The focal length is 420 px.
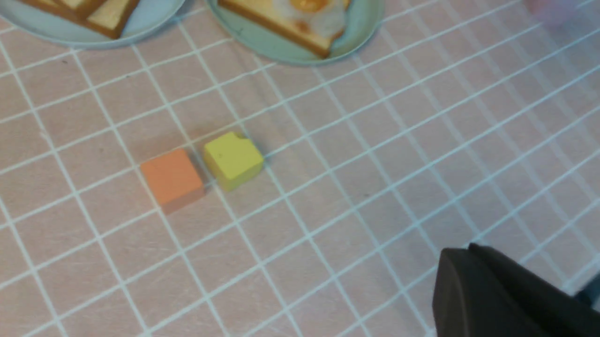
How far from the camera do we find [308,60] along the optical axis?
44.8cm

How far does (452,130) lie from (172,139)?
0.311 meters

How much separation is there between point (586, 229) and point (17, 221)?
0.559 meters

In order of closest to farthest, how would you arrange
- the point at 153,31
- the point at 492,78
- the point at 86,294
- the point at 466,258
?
1. the point at 466,258
2. the point at 86,294
3. the point at 153,31
4. the point at 492,78

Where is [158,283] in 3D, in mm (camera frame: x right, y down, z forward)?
(-114, 87, 336)

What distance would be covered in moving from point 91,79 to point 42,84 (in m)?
0.039

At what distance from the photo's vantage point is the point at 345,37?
487mm

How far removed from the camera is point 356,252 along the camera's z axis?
1.293ft

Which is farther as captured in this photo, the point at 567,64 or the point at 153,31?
the point at 567,64

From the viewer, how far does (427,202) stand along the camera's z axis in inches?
17.33

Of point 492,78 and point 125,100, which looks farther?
point 492,78

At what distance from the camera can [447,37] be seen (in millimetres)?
548

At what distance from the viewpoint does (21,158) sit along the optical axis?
1.123 ft

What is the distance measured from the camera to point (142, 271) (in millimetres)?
336

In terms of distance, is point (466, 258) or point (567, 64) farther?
point (567, 64)

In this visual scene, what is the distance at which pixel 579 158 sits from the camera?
51.9 cm

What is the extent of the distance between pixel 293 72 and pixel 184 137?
139mm

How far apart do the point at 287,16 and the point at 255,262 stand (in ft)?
0.812

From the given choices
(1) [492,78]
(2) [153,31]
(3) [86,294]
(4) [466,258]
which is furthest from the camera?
(1) [492,78]

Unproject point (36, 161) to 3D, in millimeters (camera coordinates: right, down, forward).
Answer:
(-216, -10, 345)

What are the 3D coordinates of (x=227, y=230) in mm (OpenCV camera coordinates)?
(-66, 50, 368)

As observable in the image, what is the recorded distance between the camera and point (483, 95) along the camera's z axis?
52.6 centimetres

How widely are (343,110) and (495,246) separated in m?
0.213
